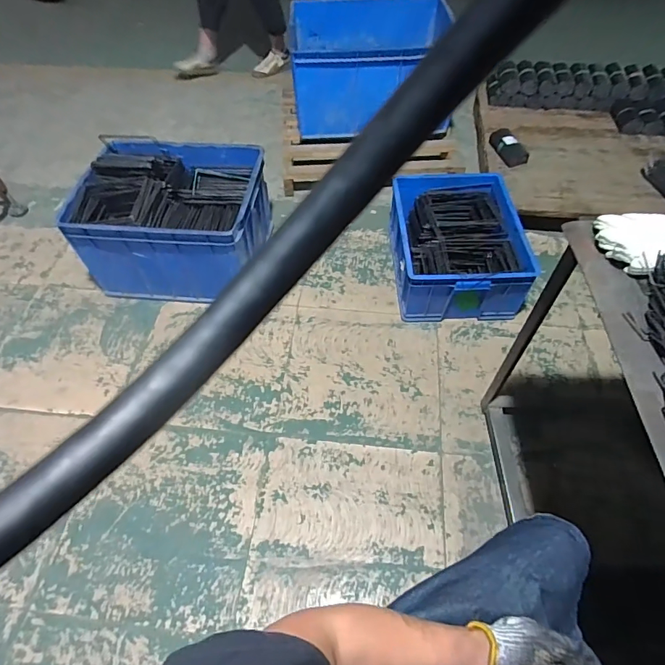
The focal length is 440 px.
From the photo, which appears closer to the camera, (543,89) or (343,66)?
(343,66)

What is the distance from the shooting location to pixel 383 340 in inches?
58.17

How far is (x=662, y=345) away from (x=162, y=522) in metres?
1.157

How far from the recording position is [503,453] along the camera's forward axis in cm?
118.0

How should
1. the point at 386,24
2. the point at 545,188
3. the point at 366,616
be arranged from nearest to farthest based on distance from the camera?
the point at 366,616 → the point at 545,188 → the point at 386,24

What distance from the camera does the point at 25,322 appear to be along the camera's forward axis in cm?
153.3

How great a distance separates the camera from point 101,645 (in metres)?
0.991

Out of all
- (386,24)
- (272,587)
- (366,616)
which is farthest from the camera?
(386,24)

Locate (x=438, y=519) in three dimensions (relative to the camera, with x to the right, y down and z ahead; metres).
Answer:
(0.277, 0.487, 1.141)

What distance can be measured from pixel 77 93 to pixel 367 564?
2.659 meters

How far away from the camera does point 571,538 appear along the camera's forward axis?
62.7 centimetres

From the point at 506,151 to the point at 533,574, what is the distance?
172.8 cm

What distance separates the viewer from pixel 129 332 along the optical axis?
1.494 m

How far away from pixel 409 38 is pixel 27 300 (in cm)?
199.8

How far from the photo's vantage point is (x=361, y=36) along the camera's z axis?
2.051 m

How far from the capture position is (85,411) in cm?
134.8

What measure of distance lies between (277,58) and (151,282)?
5.616 feet

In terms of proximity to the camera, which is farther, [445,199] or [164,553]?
[445,199]

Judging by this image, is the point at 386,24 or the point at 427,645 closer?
the point at 427,645

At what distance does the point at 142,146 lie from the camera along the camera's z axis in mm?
1448

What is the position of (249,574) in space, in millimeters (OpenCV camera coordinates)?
(-204, 596, 1074)

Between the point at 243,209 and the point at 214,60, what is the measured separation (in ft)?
5.317

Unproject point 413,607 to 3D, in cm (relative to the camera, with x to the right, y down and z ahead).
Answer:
(9.0, 30.5, 48.4)
